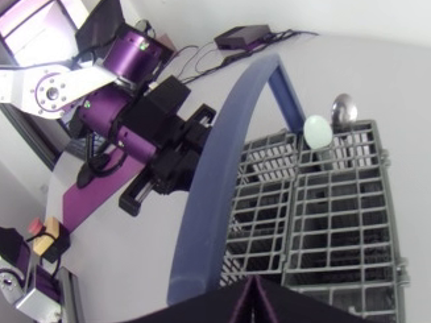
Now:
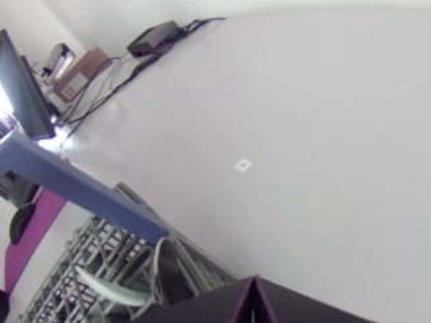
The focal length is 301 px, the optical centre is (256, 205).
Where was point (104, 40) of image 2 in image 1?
[177, 28]
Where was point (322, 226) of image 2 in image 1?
[427, 189]
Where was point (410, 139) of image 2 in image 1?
out of view
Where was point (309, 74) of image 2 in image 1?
[406, 94]
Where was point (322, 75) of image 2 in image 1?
[417, 97]
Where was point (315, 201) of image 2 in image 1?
[421, 174]
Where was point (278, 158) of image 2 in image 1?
[391, 145]
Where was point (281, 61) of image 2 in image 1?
[381, 80]
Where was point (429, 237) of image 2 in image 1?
out of view
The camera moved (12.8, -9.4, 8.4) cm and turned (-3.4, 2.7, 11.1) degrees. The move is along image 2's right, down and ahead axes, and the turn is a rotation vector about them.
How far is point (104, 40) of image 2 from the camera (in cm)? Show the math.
Same point in image 1: (177, 28)
Lens distortion: too large to triangulate
Estimated depth ≈ 149.2 cm
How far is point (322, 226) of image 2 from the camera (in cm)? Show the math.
Same point in image 1: (427, 189)
Lens distortion: too large to triangulate
Estimated depth ≈ 24.4 cm
